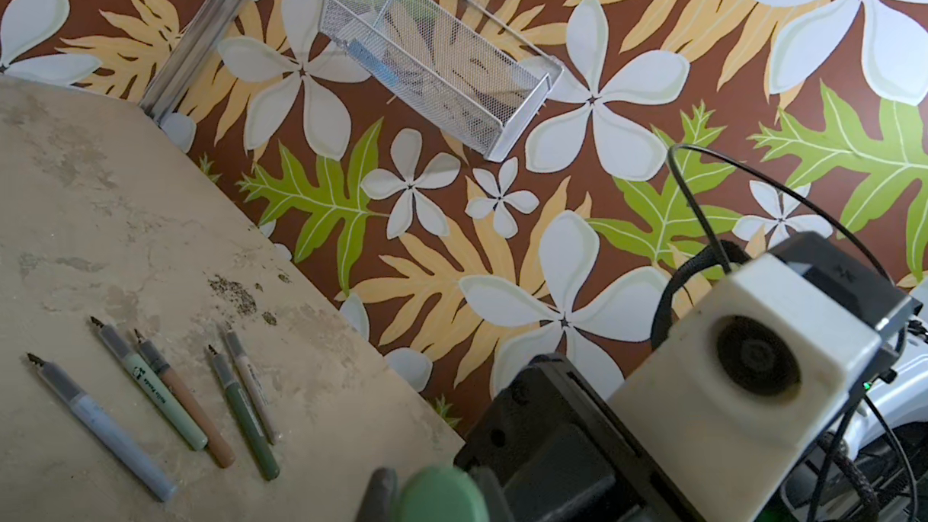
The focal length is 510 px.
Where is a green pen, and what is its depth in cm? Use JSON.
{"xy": [145, 377], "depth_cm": 36.6}
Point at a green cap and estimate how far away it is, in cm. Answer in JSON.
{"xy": [440, 513], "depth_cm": 6.6}
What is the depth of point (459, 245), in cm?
71.6
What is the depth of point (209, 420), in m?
0.391
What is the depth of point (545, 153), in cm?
68.4
